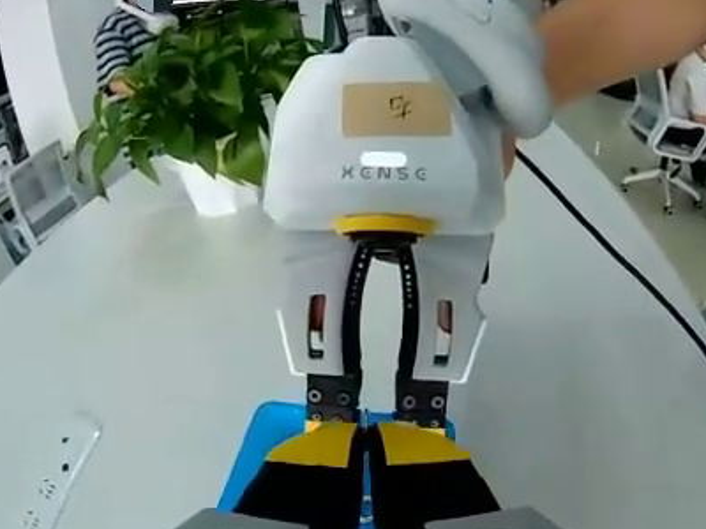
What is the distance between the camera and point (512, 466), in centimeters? 20.4 cm, roughly.
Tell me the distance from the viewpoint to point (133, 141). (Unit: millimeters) Close to 445 mm.
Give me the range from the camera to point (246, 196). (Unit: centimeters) About 57.6 cm from the camera.
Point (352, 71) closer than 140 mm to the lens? yes
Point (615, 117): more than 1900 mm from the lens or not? yes
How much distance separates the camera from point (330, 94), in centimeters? Around 8.2 cm.
